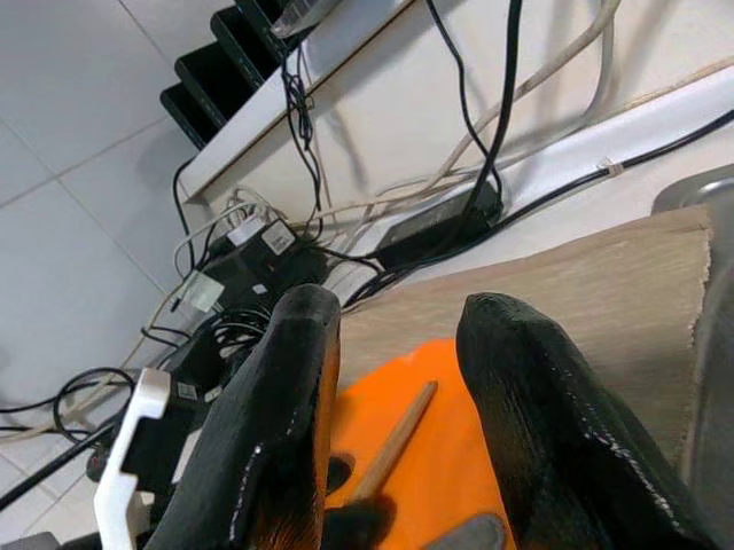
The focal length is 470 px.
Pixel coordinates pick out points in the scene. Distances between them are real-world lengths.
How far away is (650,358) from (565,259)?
0.380ft

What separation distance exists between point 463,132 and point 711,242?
0.813 ft

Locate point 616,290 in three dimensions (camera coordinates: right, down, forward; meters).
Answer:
(0.131, 0.012, 0.242)

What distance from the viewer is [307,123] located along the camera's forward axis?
1.435 feet

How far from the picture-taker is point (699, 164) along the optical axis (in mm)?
303

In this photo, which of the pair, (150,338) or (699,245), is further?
(150,338)

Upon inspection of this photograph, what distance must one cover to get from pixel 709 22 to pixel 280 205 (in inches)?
20.01

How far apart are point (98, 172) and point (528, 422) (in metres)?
0.779

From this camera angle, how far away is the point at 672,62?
12.75 inches

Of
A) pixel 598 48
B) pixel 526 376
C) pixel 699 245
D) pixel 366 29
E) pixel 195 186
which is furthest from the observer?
pixel 195 186

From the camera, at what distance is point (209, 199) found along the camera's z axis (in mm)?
769

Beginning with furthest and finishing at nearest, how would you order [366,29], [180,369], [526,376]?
[180,369] → [366,29] → [526,376]

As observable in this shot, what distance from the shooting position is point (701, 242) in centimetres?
22.5

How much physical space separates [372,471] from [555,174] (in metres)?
0.297

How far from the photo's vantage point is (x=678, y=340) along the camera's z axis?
0.190m

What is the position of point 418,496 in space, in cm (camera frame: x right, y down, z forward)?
(2.3, 10.8, 21.3)

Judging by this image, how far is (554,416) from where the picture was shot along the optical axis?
0.203 ft

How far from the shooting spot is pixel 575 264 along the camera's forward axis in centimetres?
28.8

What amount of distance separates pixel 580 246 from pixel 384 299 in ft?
0.605

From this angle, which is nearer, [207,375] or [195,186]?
[207,375]

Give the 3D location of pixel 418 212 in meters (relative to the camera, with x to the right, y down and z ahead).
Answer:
(0.054, -0.061, 0.506)

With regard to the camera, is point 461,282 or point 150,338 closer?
point 461,282

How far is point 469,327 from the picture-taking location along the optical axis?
9.7 cm
